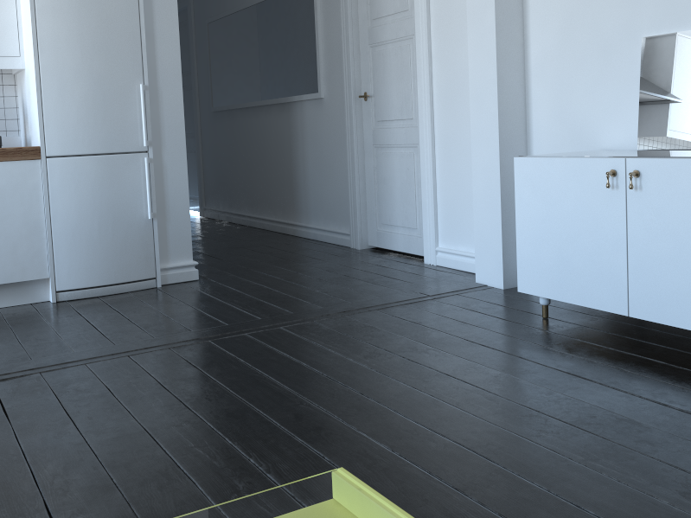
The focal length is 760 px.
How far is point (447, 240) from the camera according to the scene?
4.79 metres

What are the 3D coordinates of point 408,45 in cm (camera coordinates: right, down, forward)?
(42, -141, 495)

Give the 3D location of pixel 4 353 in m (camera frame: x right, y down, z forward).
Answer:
(-1.46, 0.40, 3.30)

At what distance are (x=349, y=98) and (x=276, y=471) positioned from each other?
386cm

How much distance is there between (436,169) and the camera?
4792 millimetres

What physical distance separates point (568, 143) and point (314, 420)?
2.18 m

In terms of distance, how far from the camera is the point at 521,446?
2.15 m

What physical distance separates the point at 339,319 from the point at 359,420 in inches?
49.7

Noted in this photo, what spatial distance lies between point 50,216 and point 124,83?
0.86 meters

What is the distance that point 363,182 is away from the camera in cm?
561

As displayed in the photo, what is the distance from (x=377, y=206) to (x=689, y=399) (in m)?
3.30

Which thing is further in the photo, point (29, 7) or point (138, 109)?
point (138, 109)

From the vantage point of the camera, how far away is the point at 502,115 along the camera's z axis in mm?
3974

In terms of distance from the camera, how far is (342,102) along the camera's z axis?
18.6 ft

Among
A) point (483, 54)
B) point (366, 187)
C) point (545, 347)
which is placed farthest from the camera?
point (366, 187)

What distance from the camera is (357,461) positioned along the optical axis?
2.10m

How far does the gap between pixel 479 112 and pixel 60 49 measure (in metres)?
2.33

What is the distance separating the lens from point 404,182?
520 centimetres

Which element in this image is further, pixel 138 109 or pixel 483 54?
pixel 138 109

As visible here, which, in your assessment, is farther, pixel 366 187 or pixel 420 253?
pixel 366 187

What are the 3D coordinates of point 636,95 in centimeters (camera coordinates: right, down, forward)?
(133, -75, 346)

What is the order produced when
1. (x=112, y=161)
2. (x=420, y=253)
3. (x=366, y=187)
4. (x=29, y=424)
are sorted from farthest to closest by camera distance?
(x=366, y=187) > (x=420, y=253) > (x=112, y=161) > (x=29, y=424)

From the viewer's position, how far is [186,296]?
4.30 metres
